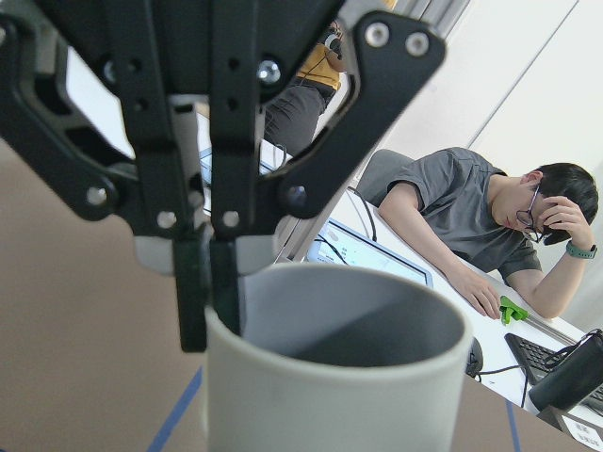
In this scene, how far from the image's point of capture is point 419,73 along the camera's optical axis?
0.11 metres

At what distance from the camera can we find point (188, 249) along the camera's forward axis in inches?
4.72

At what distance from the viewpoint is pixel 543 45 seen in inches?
82.13

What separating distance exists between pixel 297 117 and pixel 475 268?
74.4cm

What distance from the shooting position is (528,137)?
2.27 m

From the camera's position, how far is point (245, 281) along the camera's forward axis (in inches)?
6.29

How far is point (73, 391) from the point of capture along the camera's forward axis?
0.36 m

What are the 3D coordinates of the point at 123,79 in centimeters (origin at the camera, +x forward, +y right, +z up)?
(10.3, -4.2, 3.4)

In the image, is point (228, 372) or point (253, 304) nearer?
point (228, 372)

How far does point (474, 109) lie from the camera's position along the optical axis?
7.417ft

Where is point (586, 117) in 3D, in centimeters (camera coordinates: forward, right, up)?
(218.3, 142.7, 54.0)

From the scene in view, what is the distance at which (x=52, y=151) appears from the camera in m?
0.11

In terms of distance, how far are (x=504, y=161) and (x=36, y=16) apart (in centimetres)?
252.4

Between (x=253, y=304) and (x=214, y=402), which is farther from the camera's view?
(x=253, y=304)

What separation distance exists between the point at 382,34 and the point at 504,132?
8.034 feet

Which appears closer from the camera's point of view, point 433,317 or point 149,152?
point 149,152

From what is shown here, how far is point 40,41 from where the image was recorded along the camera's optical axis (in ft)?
0.36

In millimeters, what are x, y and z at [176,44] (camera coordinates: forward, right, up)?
(103, -30, 43)

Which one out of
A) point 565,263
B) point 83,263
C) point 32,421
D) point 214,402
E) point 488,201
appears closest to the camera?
point 214,402

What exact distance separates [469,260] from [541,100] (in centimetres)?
130.7

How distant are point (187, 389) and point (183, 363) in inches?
1.15

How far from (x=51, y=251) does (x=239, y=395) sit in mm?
431

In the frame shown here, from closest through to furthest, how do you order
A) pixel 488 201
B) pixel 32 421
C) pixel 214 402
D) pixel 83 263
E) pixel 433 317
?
pixel 214 402 < pixel 433 317 < pixel 32 421 < pixel 83 263 < pixel 488 201
